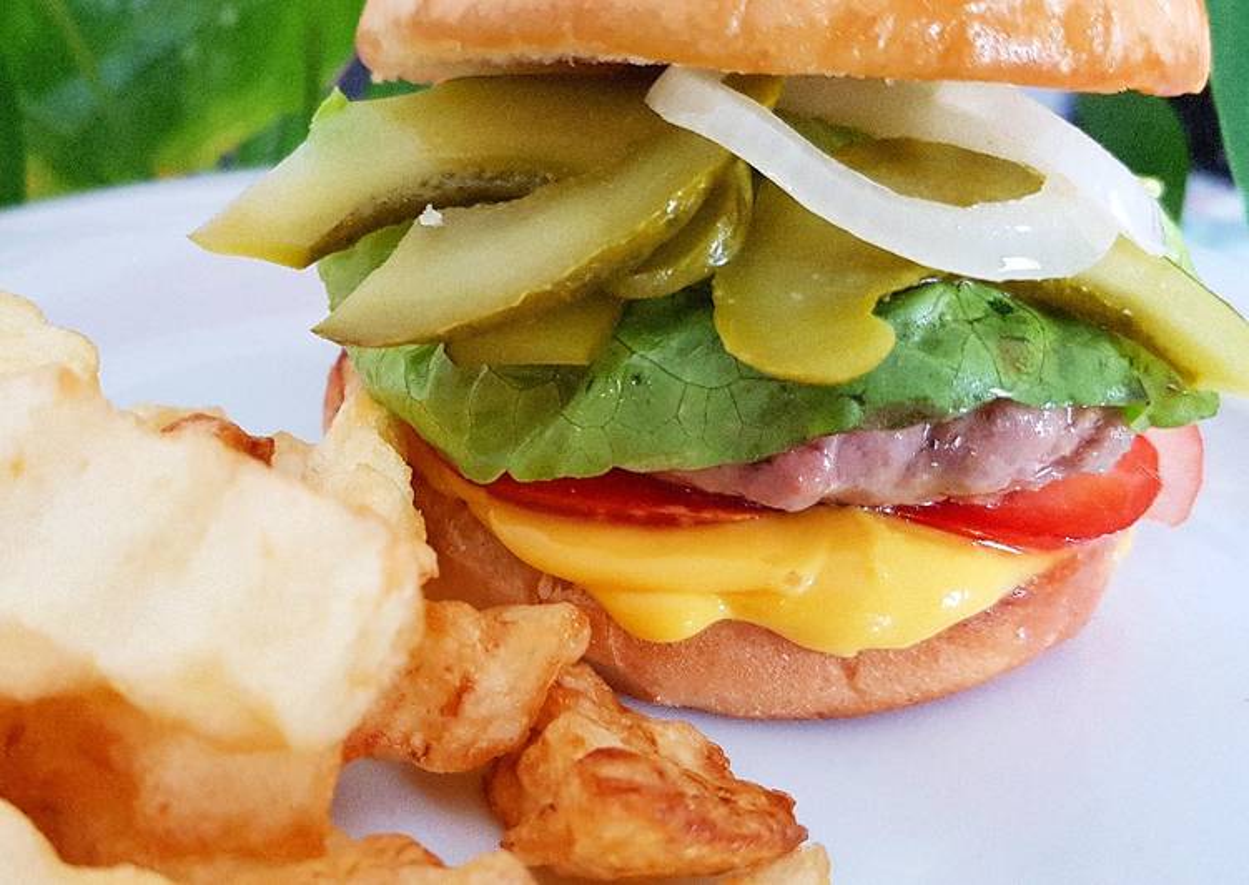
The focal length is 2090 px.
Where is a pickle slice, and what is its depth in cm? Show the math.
Position in the image: (431, 160)
Edges: (192, 237), (644, 93)
Size in the image = √((644 - 192)² + (237 - 93)²) = 474 px
True size ≈ 6.0 cm
Depth = focal length · true size / size in the image = 2090 · 6.0 / 474 = 26.5 cm
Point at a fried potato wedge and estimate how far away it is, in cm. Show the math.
Position in the image: (632, 794)
Edges: (499, 761), (805, 837)
Size in the image = √((805 - 499)² + (837 - 761)²) = 315 px
True size ≈ 3.4 cm
Depth = focal length · true size / size in the image = 2090 · 3.4 / 315 = 22.6 cm
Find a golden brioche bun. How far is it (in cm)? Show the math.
Position in the image: (757, 651)
Edges: (431, 584), (1076, 631)
Size in the image = √((1076 - 431)² + (631 - 584)²) = 647 px
True size ≈ 8.6 cm
Depth = focal length · true size / size in the image = 2090 · 8.6 / 647 = 27.8 cm
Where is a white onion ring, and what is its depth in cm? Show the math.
Position in the image: (883, 210)
Edges: (647, 100), (1090, 266)
Size in the image = √((1090 - 647)² + (266 - 100)²) = 473 px
True size ≈ 5.6 cm
Depth = focal length · true size / size in the image = 2090 · 5.6 / 473 = 24.7 cm
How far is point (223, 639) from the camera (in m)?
0.20
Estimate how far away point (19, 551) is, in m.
0.20
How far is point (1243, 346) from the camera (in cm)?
26.6
